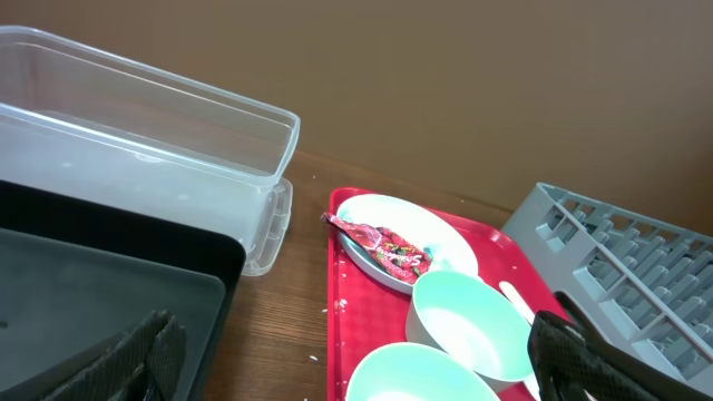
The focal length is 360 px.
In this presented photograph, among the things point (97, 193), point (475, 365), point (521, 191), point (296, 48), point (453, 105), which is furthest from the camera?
point (521, 191)

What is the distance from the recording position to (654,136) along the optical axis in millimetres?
653

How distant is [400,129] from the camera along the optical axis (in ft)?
1.978

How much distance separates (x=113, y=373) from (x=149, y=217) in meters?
0.252

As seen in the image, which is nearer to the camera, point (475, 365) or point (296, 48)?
point (475, 365)

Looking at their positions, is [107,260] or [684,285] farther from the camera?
[684,285]

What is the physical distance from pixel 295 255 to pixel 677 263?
2.275 ft

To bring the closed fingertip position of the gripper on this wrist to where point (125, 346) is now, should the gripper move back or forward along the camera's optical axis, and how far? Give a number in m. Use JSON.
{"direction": "back", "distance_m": 0.023}

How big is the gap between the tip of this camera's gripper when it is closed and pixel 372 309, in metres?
0.264

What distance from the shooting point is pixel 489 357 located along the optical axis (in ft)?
1.104

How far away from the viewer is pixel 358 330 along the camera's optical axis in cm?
32.1

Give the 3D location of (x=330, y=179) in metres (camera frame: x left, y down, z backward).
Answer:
(0.041, -0.033, -0.555)

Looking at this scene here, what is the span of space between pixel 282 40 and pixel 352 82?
118 mm

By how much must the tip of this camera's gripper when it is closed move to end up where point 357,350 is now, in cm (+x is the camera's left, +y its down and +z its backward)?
(-0.1, 9.1, -20.7)

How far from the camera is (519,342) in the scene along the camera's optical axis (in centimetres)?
32.4

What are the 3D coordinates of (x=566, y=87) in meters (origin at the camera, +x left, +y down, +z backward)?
(-0.344, -0.187, -0.589)

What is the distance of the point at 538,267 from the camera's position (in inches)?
19.56

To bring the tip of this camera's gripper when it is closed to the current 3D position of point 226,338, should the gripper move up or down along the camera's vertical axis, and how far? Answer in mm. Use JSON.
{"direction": "down", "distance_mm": 71}

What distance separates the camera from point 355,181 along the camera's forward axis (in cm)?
58.3

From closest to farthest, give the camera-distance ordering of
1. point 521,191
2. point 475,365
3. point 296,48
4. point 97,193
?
point 97,193 → point 475,365 → point 296,48 → point 521,191

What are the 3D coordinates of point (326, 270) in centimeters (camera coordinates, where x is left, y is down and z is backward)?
(3.2, 7.2, -37.9)

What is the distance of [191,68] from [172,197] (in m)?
0.318

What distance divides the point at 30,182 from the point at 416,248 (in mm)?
359

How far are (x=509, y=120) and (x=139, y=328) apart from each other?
63.7cm

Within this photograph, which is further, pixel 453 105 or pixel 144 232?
pixel 453 105

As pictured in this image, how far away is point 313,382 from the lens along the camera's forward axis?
26.9 cm

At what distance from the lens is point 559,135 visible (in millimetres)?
635
